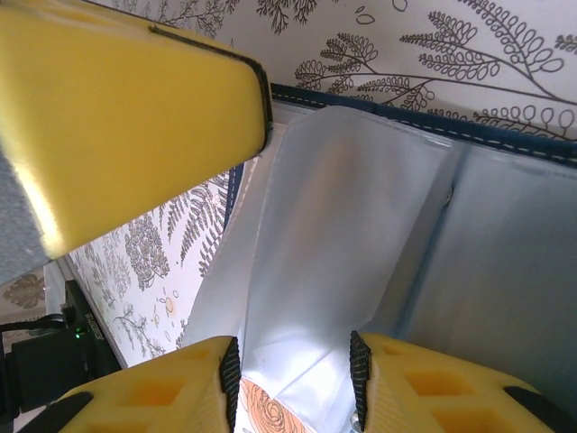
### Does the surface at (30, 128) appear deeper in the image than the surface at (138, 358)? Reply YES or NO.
NO

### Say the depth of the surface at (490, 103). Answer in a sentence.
In camera coordinates, the surface at (490, 103) has a depth of 0.075 m.

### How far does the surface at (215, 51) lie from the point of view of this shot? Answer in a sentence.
The distance from the camera to the surface at (215, 51) is 0.063 m.

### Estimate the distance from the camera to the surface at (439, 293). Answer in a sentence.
The estimated depth of the surface at (439, 293) from the camera is 0.087 m.

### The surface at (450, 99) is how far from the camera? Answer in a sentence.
In camera coordinates, the surface at (450, 99) has a depth of 0.081 m.

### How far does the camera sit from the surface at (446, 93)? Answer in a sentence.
Along the camera's viewing axis, the surface at (446, 93) is 0.081 m out.

